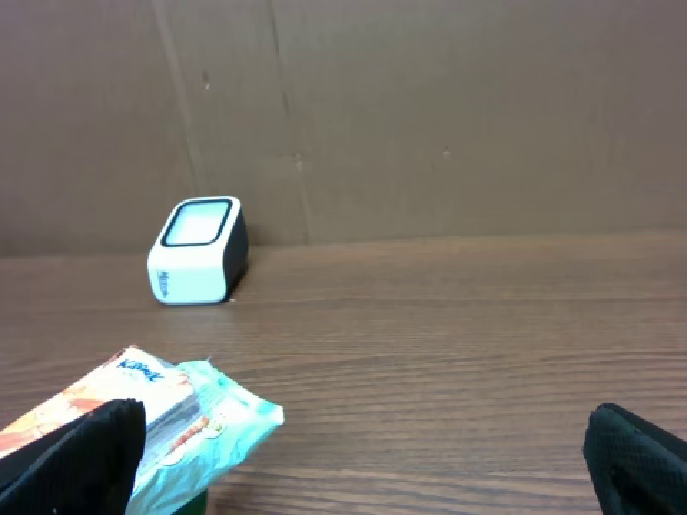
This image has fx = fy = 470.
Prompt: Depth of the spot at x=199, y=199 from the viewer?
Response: Roughly 23.0 inches

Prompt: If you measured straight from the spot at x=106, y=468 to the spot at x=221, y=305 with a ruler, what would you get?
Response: Roughly 17.7 inches

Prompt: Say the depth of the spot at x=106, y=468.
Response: Roughly 3.4 inches

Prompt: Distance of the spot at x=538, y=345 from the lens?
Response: Roughly 15.2 inches

